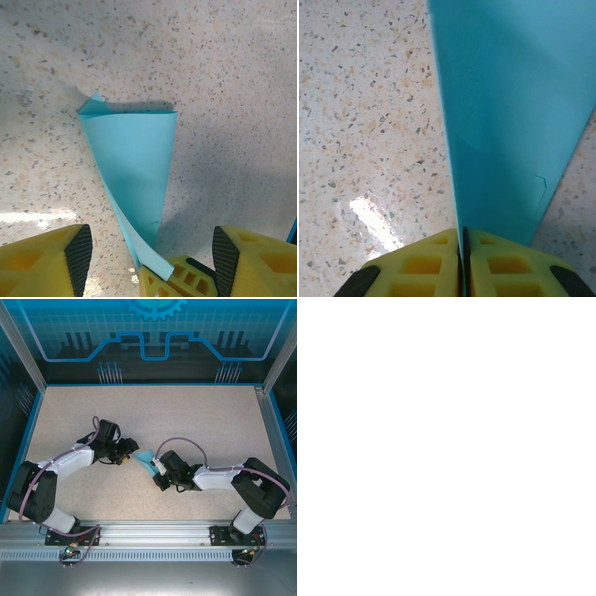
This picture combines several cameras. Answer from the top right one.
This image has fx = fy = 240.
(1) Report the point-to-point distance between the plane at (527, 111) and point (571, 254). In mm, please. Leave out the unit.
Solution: 60
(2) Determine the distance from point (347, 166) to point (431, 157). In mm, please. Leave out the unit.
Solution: 45
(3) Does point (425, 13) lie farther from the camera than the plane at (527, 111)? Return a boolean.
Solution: True
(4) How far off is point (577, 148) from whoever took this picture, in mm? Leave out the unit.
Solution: 98
